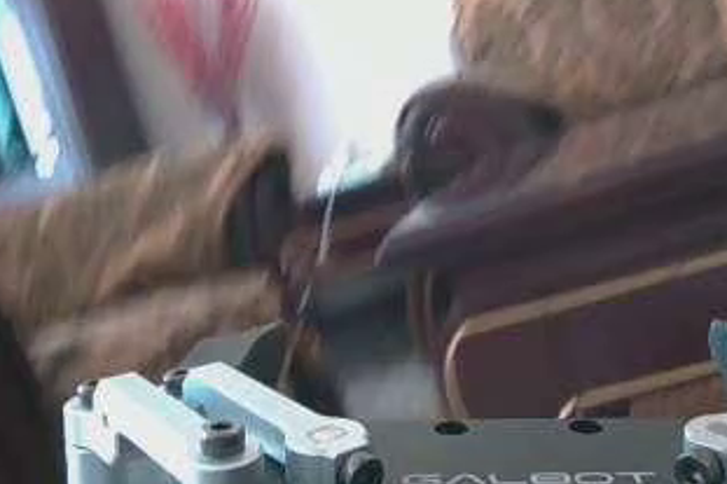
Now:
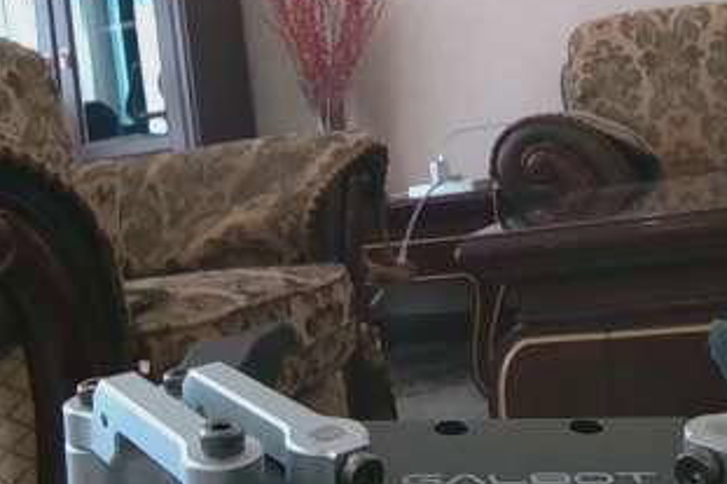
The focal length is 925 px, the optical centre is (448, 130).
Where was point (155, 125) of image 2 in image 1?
[40, 166]
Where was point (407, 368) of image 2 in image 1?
[348, 356]
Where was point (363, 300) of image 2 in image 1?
[291, 307]
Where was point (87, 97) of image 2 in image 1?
out of view
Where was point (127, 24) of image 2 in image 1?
out of view
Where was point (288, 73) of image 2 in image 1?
[173, 84]
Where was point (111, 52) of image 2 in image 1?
out of view
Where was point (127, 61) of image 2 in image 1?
out of view
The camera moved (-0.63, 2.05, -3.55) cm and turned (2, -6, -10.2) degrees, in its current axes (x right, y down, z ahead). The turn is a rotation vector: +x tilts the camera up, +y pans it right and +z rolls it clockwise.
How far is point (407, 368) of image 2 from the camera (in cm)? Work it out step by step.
Same point in image 1: (348, 356)
Lens distortion: small
With the camera's turn undone = (348, 356) rotated by (-2, 6, 10.2) degrees = (403, 376)
Disparity in y = 376 - 368 = 8 px, too small to triangulate
Depth by eye ~ 264.6 cm
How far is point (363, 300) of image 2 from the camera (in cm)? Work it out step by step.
Same point in image 1: (291, 307)
Lens distortion: small
With the camera's turn undone = (291, 307) rotated by (-2, 6, 10.2) degrees = (357, 316)
Disparity in y = 316 - 300 = 16 px
Pixels from centre = 316 - 130 = 186 px
Depth = (focal length * move down - pixels from centre * move ahead) / disparity = (925 * 2.05 - 186 * (-3.55)) / 16 = (1896.25 - (-660.3)) / 16 = 2556.55 / 16 = 159.8 cm
